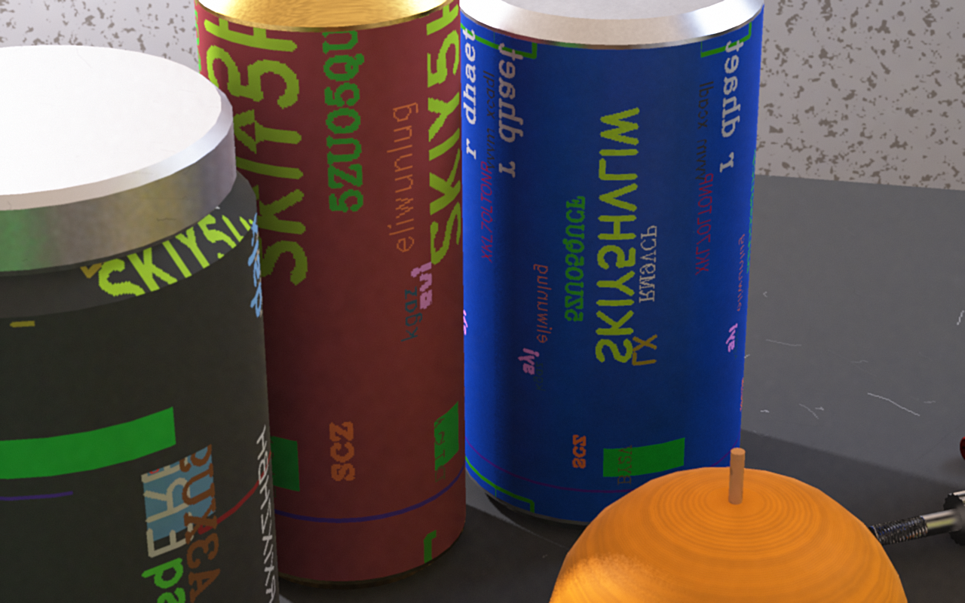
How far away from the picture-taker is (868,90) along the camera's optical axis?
0.835m

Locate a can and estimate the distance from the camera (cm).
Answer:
(605, 243), 44.7 cm

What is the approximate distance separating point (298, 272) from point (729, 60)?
9.9 cm

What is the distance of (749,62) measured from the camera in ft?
1.468

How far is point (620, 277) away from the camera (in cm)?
45.1

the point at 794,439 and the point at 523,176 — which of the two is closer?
the point at 523,176

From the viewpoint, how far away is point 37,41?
904 millimetres

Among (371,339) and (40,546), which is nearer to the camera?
(40,546)

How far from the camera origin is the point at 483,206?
0.459 metres

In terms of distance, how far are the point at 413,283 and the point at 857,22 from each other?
0.435 m

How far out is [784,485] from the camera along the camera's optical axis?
0.386 metres

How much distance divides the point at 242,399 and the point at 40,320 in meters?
0.049

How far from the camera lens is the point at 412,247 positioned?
0.429m

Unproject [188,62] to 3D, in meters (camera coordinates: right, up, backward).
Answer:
(-0.124, 0.100, -0.893)

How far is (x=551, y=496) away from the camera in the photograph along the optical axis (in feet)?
1.568

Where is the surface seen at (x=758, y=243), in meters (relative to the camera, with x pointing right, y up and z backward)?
(0.081, 0.017, -0.623)

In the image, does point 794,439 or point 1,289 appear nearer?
point 1,289
